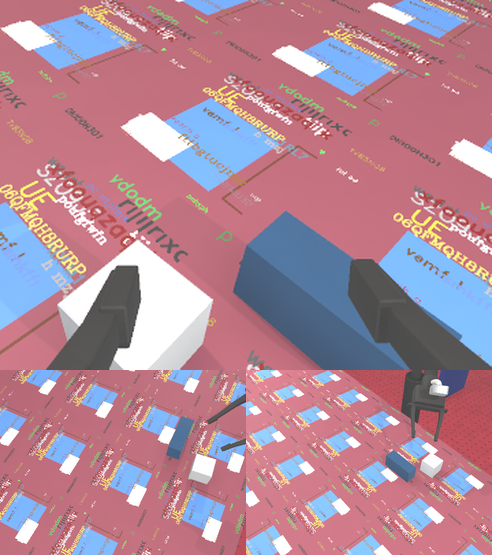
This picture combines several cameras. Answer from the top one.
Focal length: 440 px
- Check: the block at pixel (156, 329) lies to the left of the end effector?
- yes
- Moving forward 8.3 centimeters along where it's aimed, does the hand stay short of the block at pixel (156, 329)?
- no
